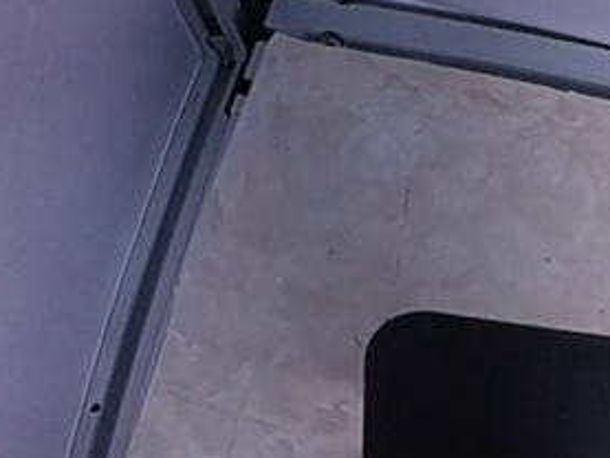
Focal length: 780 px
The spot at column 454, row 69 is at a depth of 32.7 centimeters.
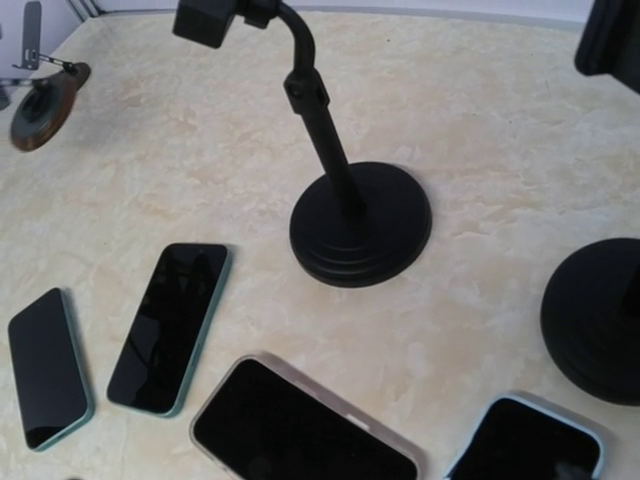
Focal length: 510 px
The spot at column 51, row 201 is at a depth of 55.5 centimeters.
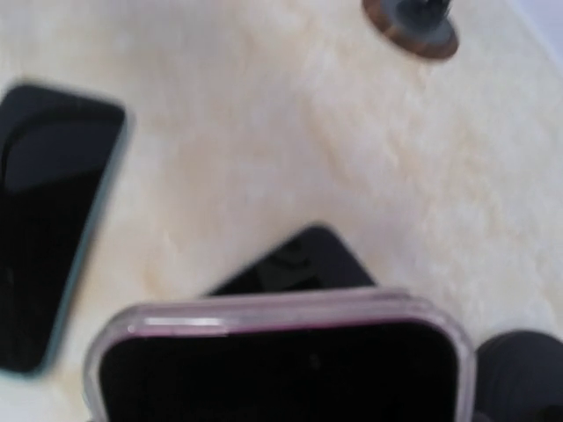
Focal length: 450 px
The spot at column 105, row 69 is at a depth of 25.1 centimeters.
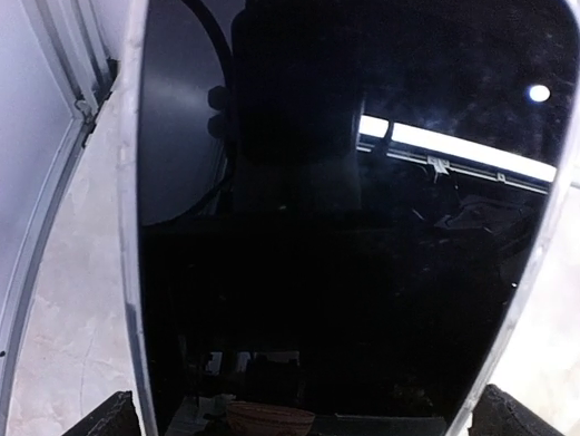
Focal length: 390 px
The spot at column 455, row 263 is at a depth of 6.5 centimeters.
